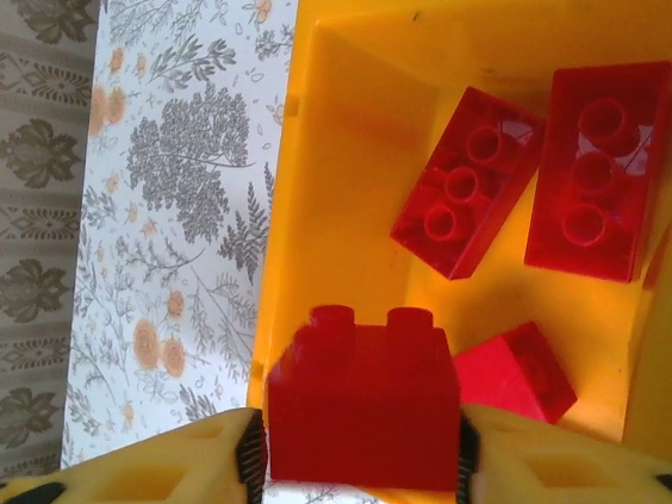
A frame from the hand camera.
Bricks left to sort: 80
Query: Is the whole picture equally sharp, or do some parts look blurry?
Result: The gripper fingers close to the camera look blurry, while the patterned surface further away is clearer.
Query: Is the separation between the surface at (506,476) and the camera under 4 in?
Result: Yes.
Query: Looking at this photo, what's the depth of the surface at (389,116)? Answer in a sentence.
Result: The surface at (389,116) sits about 6.8 in away.
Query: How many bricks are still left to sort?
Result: 80 bricks
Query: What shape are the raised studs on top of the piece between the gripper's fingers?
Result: Round, like short cylinders
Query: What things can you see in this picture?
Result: Red toy bricks, a yellow-orange bin, gripper fingers, botanical-print and striped patterned surfaces
Query: depth of the spot at pixel (362,411)
Tell me briefly.
Result: Roughly 3.1 in.
Query: What's the depth of the surface at (49,147) in this frame? Tell me briefly.
Result: 18.7 in from the camera.
